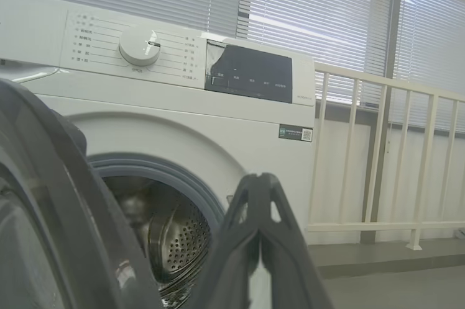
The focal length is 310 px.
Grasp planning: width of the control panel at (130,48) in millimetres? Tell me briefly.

Around 84mm across.

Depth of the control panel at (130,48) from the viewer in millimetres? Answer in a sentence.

I'd say 408mm.

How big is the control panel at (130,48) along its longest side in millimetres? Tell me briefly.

367mm or so.

